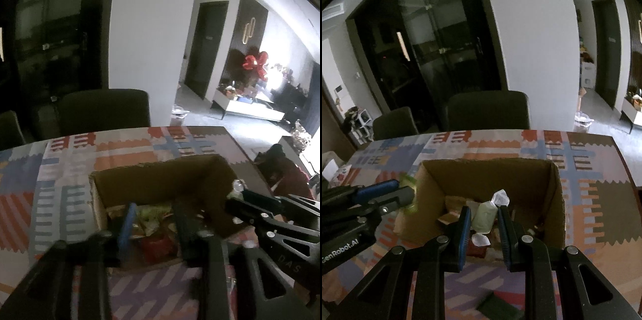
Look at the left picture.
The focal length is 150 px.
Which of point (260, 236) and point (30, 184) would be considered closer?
point (260, 236)

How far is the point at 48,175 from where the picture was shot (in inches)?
13.71

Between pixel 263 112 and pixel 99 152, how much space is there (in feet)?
9.972

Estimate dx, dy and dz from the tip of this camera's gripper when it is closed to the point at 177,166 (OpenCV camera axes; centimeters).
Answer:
(3.5, -2.9, 12.5)

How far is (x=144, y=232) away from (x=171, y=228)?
57 millimetres

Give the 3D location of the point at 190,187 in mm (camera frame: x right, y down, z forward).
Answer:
(68, 61, 328)

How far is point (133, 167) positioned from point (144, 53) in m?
1.101

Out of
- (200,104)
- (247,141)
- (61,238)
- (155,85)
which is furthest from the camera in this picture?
(200,104)

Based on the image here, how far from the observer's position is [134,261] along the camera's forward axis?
0.799 feet

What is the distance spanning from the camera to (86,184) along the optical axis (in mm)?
353

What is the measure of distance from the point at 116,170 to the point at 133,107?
15.70 inches

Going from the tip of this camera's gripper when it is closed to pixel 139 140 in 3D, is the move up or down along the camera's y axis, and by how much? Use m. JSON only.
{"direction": "up", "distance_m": 0.108}

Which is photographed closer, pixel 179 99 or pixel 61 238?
pixel 61 238

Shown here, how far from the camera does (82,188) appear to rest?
1.127ft

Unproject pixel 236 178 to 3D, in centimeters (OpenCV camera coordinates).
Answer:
(13.4, 3.1, 24.1)

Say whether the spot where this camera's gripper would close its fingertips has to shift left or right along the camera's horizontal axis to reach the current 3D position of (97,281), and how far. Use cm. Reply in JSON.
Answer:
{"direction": "left", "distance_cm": 1.9}

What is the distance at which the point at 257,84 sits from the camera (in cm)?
211.8

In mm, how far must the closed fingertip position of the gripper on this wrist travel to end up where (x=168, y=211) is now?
199

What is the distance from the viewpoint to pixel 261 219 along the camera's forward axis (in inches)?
3.79

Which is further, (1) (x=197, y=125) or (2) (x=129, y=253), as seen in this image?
(1) (x=197, y=125)

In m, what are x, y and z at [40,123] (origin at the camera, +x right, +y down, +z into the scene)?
(-1.190, -0.387, 1.150)

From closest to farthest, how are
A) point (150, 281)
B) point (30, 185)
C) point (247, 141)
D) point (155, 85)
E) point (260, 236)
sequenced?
point (260, 236)
point (150, 281)
point (30, 185)
point (155, 85)
point (247, 141)

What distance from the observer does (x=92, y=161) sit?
1.335ft

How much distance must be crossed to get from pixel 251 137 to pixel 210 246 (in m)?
2.447

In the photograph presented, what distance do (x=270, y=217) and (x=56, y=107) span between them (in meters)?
1.556

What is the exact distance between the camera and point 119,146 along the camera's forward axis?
463 millimetres

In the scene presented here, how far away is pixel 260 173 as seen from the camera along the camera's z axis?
473 millimetres
